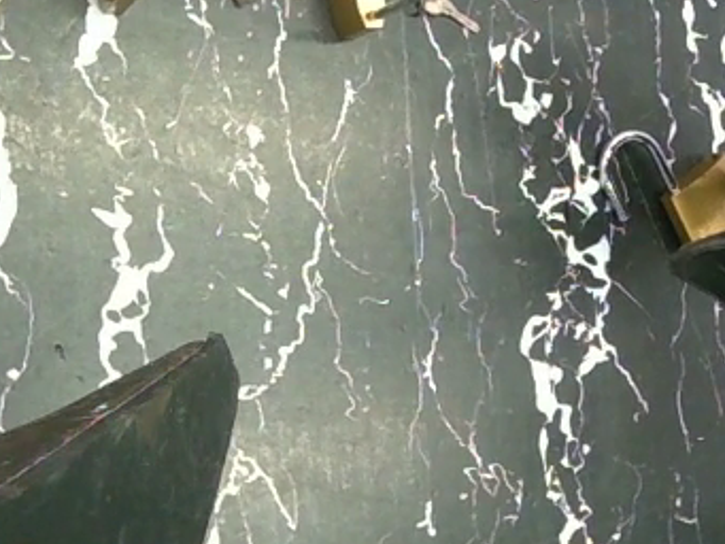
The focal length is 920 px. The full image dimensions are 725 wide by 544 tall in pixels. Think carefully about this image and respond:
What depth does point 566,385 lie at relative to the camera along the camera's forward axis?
0.446 metres

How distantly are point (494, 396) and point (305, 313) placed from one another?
10.2 centimetres

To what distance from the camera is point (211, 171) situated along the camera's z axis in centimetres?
37.2

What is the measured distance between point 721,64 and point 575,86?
105 millimetres

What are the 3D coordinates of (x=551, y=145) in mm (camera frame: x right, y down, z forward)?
(93, -61, 437)

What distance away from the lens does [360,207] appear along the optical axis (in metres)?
0.398

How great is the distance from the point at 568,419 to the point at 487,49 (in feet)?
0.601

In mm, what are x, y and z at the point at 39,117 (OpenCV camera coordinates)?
(-112, -55, 346)

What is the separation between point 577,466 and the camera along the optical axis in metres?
0.450

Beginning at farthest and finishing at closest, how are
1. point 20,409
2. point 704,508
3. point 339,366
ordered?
1. point 704,508
2. point 339,366
3. point 20,409

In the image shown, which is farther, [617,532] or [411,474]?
[617,532]

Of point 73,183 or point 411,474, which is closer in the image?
point 73,183

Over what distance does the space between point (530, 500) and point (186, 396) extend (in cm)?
34.2

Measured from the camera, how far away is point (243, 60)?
375 mm

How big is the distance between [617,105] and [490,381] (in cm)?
15.5

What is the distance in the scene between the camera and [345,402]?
1.305 ft

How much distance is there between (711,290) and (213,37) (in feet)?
0.807

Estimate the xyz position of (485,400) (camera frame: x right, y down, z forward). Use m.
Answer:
(0.058, 0.060, 0.426)

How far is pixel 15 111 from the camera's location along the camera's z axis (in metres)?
0.343

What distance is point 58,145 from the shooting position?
34.9cm

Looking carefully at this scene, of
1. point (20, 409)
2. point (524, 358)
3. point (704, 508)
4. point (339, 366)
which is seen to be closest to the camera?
point (20, 409)

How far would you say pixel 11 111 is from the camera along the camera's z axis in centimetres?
34.2

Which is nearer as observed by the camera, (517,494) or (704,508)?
(517,494)
